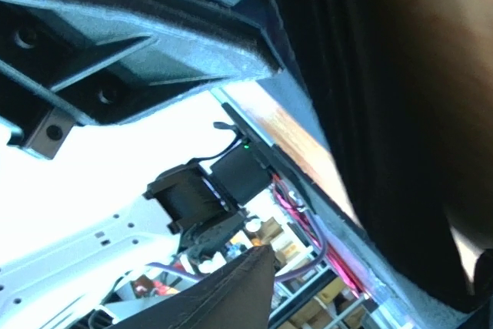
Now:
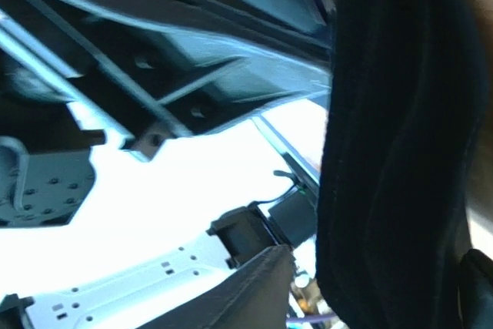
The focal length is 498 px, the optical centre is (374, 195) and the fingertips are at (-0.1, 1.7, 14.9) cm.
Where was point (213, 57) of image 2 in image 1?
[113, 35]
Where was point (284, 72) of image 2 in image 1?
[207, 55]
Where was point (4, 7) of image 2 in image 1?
out of view
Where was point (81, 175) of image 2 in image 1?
out of view
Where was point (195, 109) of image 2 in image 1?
[101, 93]
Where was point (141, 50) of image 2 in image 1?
[19, 24]
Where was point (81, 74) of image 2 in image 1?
out of view
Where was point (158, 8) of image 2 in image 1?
out of view
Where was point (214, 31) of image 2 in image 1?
[110, 6]
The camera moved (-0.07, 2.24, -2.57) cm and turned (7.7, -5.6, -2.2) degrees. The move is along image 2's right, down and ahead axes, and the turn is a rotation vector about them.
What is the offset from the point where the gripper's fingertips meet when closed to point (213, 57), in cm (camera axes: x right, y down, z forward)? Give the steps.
In image 1: (113, 35)
Lens distortion: small
Corrected for the turn = (113, 35) rotated by (-7.7, 5.6, 2.2) degrees = (184, 103)
Parallax in y = 103 - 57 = 46 px
Pixels from centre = 103 - 195 = -92 px
Depth = (focal length × move down - pixels from centre × move ahead) / parallax = (498 × 2.24 - (-92) × (-2.57)) / 46 = (1115.52 - 236.44) / 46 = 879.08 / 46 = 19.1 cm
Right of the camera = (x - centre x) × depth / focal length = (213 - 374) × 19.1 / 498 = -6.2 cm
Down from the camera = (y - centre y) × depth / focal length = (57 - 195) × 19.1 / 498 = -5.3 cm
Offset = (right, down, depth) - fingertips = (-6.2, -5.3, 19.1) - (-0.1, 1.7, 14.9) = (-6.1, -7.0, 4.2) cm
Between the fingers? no
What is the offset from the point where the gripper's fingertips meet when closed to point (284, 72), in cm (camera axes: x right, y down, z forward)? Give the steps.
In image 1: (207, 55)
Lens distortion: small
Corrected for the turn = (207, 55) rotated by (-7.7, 5.6, 2.2) degrees = (267, 123)
Parallax in y = 123 - 72 = 51 px
Pixels from centre = 123 - 195 = -72 px
Depth = (focal length × move down - pixels from centre × move ahead) / parallax = (498 × 2.24 - (-72) × (-2.57)) / 51 = (1115.52 - 185.04) / 51 = 930.48 / 51 = 18.2 cm
Right of the camera = (x - centre x) × depth / focal length = (284 - 374) × 18.2 / 498 = -3.3 cm
Down from the camera = (y - centre y) × depth / focal length = (72 - 195) × 18.2 / 498 = -4.5 cm
Offset = (right, down, depth) - fingertips = (-3.3, -4.5, 18.2) - (-0.1, 1.7, 14.9) = (-3.2, -6.2, 3.3) cm
Between the fingers? no
